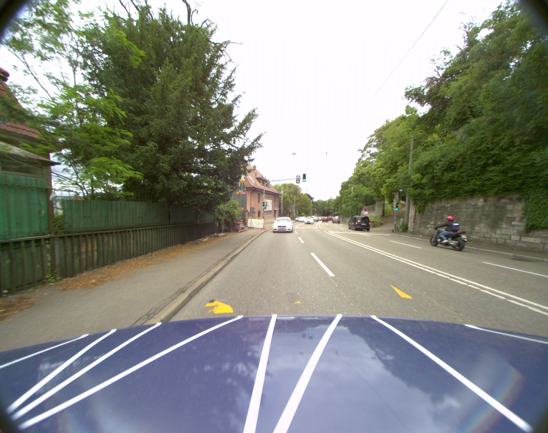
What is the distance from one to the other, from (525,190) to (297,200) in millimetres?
62343

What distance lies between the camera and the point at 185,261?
6.47 metres

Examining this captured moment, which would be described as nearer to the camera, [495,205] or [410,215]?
[495,205]

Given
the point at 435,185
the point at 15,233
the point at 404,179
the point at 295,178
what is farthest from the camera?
the point at 295,178

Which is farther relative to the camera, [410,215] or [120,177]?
[410,215]

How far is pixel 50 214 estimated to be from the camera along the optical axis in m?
3.74

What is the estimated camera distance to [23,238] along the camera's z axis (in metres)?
3.36

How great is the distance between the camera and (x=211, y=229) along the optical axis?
486 inches

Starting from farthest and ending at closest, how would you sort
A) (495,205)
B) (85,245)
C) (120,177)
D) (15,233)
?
1. (495,205)
2. (120,177)
3. (85,245)
4. (15,233)

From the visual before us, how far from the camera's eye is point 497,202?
10609 mm

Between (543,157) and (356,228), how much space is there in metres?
17.3

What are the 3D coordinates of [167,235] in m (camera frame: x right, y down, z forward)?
(-4.29, 0.68, 7.65)

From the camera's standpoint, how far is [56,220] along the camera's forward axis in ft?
12.6

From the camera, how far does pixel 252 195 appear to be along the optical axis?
2820cm

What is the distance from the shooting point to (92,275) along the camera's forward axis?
15.1ft

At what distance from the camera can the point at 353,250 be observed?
8.53 m

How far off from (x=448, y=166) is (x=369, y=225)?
9109 mm

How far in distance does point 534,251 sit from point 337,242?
28.3 ft

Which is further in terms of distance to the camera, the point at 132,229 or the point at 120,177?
the point at 132,229

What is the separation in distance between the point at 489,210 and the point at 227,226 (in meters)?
16.7

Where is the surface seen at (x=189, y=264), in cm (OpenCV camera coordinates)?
(-270, 144, 611)

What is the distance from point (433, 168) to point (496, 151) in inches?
179

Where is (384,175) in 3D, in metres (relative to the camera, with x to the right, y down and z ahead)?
(16.19, -6.33, 28.35)
